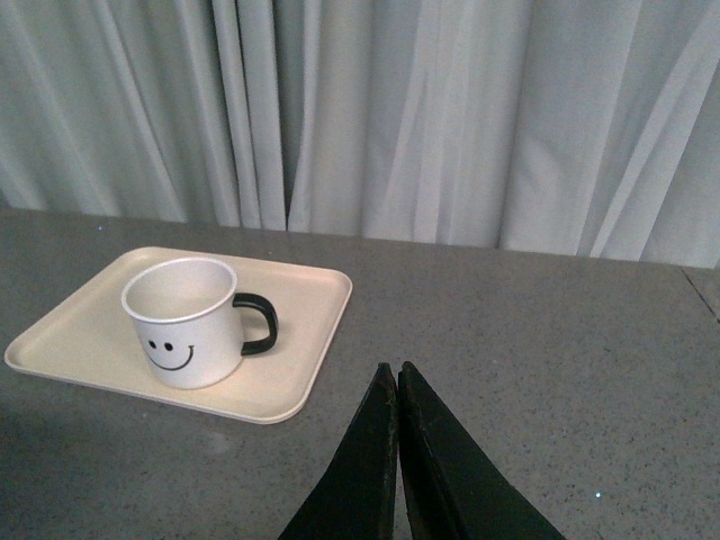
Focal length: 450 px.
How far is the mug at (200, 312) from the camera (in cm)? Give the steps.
True size ≈ 11.8 cm
Edge pixels: (176, 259), (229, 375)
Size in pixels = √((229 - 176)² + (375 - 259)²) = 128 px
Distance from the camera = focal length × true size / size in pixels = 450 × 11.8 / 128 = 41.5 cm
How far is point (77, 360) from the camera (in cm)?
43.4
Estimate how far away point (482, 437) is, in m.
0.359
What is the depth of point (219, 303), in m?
0.364
